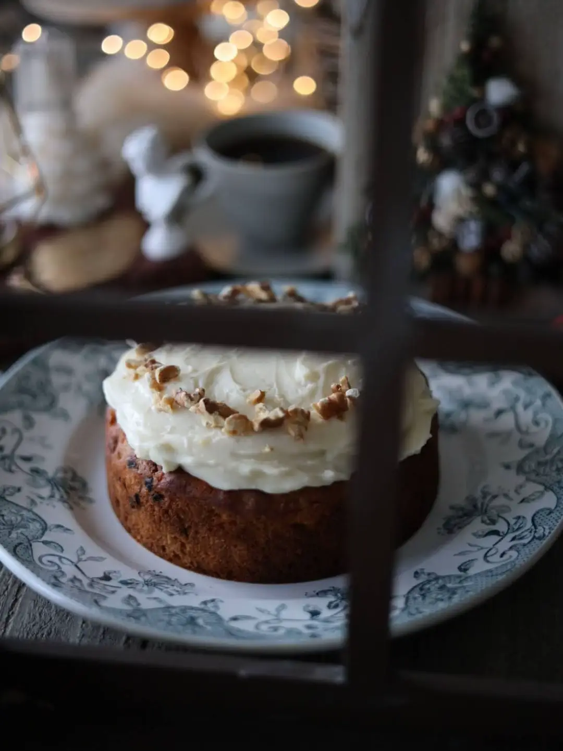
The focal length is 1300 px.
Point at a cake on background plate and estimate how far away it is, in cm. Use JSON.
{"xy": [253, 452], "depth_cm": 56.5}
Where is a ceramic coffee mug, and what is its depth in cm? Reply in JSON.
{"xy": [268, 173], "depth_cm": 88.6}
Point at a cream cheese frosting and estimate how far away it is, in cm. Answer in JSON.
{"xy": [265, 446], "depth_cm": 56.6}
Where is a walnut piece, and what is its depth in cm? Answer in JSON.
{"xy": [212, 411], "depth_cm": 57.8}
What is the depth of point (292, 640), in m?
0.511
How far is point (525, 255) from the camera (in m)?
0.847
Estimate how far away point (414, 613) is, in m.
0.522
